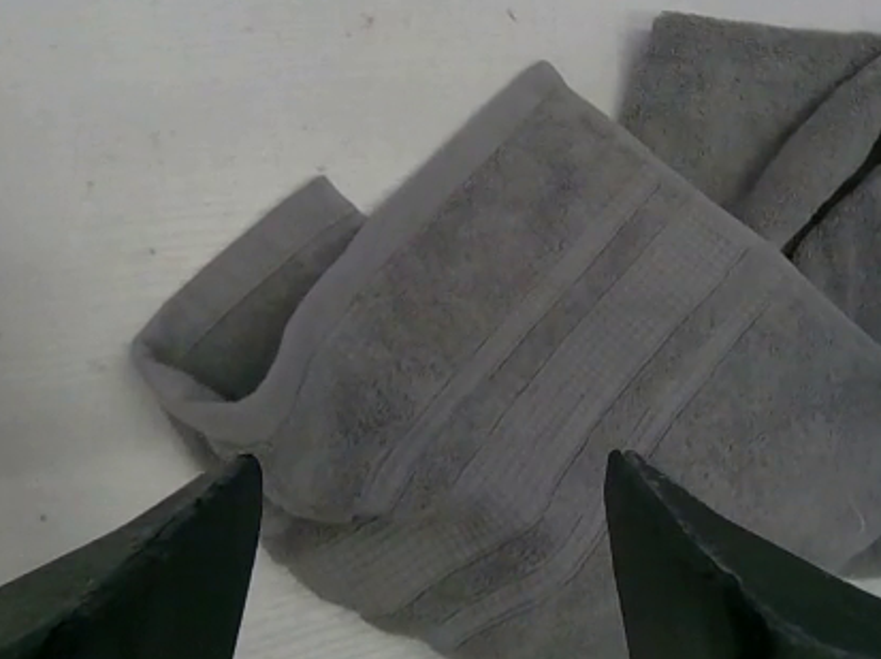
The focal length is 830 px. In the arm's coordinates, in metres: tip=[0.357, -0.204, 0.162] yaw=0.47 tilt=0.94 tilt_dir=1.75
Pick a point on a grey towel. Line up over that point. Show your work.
Grey towel: at (431, 365)
Going straight down, the gripper lands at: (299, 416)
Gap right in the picture ≈ 0.048 m
Gap up in the picture ≈ 0.016 m
Picture right, in the arm's axes = (cos(yaw), sin(yaw)) = (cos(0.47), sin(0.47)) = (0.892, 0.453)
Picture up, in the arm's axes = (-sin(yaw), cos(yaw)) = (-0.453, 0.892)
Move = gap right · picture right + gap up · picture up = 0.048 · (0.892, 0.453) + 0.016 · (-0.453, 0.892) = (0.036, 0.036) m
Goal = tip + move = (0.357, -0.204) + (0.036, 0.036) = (0.393, -0.168) m
Distance to move = √(0.036² + 0.036²) = 0.051 m
Lined up already (within 0.02 m)? 0.051 ≥ 0.02, so no
